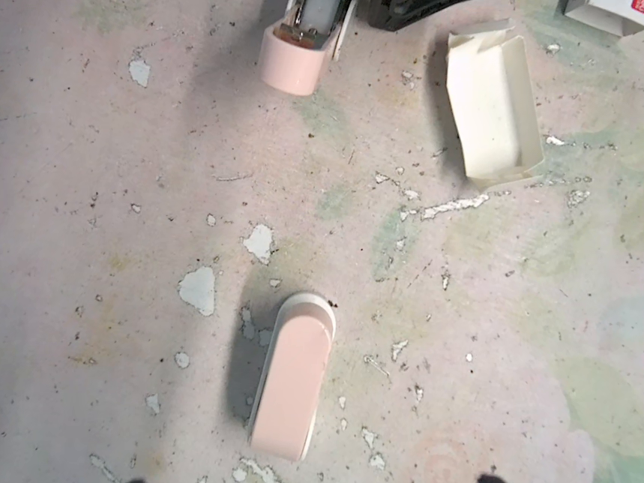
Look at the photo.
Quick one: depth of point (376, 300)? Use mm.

241 mm.

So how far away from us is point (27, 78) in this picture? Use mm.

231 mm.

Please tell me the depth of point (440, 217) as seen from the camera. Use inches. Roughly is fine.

9 in.

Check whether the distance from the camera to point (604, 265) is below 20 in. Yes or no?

Yes.

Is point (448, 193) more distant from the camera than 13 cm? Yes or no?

Yes.

